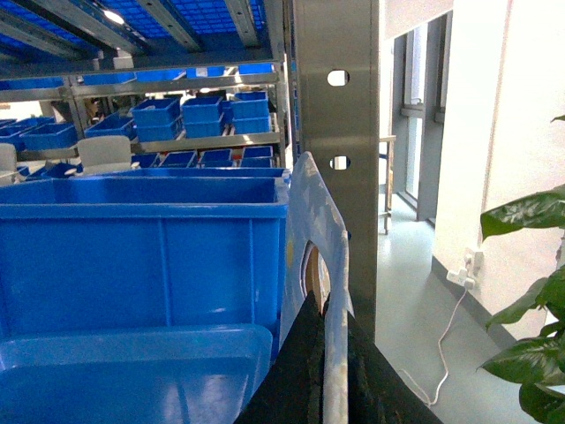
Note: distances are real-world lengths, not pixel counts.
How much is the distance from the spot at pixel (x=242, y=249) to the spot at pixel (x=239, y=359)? 122 mm
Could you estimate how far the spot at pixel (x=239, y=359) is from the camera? 393 mm
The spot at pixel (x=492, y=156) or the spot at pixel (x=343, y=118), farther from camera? the spot at pixel (x=492, y=156)
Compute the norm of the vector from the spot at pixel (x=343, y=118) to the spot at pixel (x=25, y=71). 1108 mm
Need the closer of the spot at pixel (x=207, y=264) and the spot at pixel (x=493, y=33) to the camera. the spot at pixel (x=207, y=264)
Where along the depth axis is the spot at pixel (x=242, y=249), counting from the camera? 402 mm
